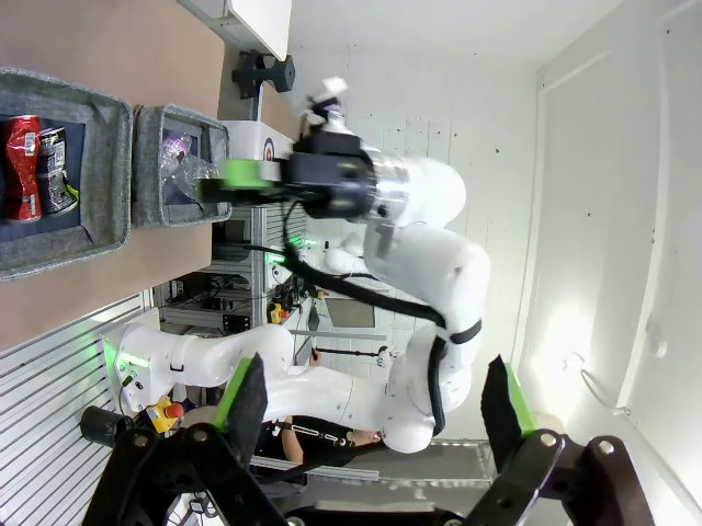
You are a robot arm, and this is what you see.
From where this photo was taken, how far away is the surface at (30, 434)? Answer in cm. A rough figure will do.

49 centimeters.

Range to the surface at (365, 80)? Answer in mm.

3259 millimeters.

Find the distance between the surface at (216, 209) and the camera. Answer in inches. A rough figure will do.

34 inches.

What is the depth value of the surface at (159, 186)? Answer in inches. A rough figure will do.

24 inches.

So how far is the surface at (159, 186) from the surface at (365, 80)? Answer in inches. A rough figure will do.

122 inches.

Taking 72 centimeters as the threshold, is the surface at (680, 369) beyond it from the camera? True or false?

True.

